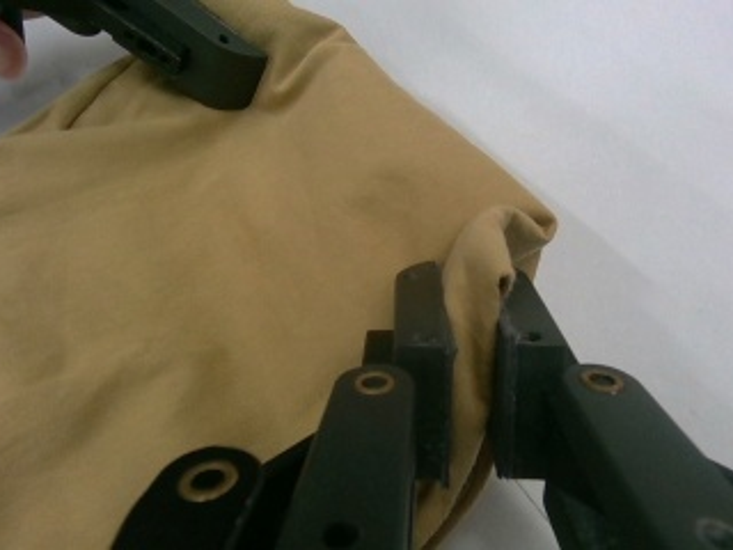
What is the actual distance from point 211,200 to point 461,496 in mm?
113

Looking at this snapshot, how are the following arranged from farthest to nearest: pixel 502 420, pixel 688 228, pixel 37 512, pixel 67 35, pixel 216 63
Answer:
1. pixel 67 35
2. pixel 216 63
3. pixel 688 228
4. pixel 37 512
5. pixel 502 420

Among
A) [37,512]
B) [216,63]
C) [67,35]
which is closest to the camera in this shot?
[37,512]

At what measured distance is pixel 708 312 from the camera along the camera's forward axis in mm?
120

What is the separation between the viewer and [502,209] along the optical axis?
0.097m

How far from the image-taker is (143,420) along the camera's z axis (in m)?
0.116

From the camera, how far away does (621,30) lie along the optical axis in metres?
0.173

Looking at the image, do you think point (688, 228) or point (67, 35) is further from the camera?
point (67, 35)

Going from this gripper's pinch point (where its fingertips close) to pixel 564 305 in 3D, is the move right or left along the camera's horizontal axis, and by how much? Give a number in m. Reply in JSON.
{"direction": "right", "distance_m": 0.034}

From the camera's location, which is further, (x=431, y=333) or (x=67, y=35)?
(x=67, y=35)

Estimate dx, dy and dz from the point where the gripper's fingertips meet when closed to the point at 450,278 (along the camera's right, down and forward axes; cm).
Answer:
(-0.3, -0.6, -1.9)

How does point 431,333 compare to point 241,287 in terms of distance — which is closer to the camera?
point 431,333

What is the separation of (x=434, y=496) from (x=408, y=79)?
0.152 metres

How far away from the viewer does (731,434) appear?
0.346ft

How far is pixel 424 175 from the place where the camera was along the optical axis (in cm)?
11.7

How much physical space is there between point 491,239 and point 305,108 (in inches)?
3.27

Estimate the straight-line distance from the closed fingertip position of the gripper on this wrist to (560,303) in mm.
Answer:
38

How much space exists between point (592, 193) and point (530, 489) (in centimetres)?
8.7

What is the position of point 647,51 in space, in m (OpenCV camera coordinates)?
(0.099, -0.079, 0.166)

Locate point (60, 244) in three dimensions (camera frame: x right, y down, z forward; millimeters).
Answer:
(-95, -10, 164)

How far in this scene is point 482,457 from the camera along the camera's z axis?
9.1cm

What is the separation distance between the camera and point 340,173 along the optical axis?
133 millimetres

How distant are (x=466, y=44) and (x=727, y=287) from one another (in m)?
0.126

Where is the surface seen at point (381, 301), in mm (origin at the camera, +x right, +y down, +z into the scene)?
(4, 6, 111)

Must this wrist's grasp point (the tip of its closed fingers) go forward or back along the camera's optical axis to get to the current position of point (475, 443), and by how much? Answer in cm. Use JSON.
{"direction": "back", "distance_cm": 2.9}

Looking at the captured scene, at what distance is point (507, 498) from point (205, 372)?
0.075 m

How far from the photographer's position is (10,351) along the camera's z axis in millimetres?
143
